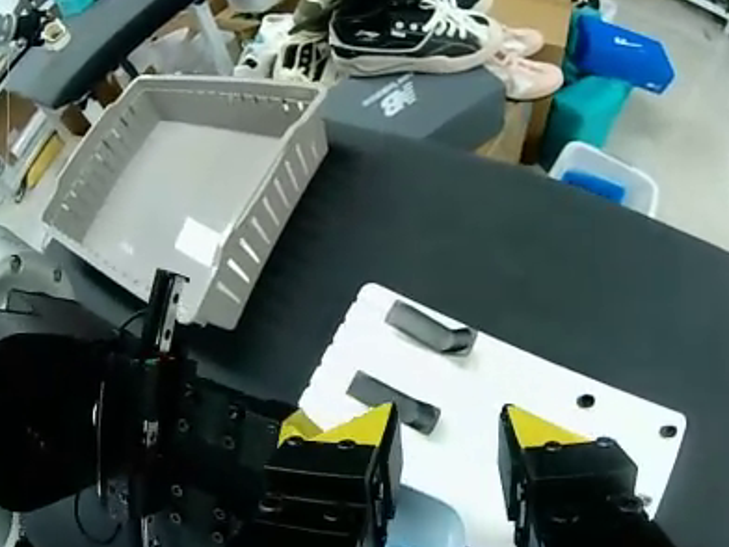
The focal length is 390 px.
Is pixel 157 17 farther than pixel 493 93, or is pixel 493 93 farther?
pixel 157 17

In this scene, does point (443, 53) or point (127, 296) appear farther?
point (443, 53)

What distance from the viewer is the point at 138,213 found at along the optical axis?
1.442ft

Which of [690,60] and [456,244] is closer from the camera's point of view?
[456,244]

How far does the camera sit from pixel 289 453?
0.088 m

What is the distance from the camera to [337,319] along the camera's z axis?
1.087 feet

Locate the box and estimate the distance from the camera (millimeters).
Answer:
(183,177), 444 millimeters

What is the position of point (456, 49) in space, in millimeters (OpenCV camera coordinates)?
(135, -368, 554)

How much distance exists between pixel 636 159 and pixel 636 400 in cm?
134.8

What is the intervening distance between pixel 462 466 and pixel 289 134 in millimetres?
296

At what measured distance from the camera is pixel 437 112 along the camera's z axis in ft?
1.882

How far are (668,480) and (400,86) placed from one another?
0.652 meters

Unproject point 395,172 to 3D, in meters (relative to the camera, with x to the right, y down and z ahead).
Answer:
(0.029, -0.101, 0.383)

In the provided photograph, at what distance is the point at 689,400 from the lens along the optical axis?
0.235 metres

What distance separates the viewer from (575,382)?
26.2 centimetres

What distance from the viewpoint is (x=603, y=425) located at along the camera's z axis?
9.56 inches

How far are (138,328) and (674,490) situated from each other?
52.7 cm

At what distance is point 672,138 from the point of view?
1184 millimetres
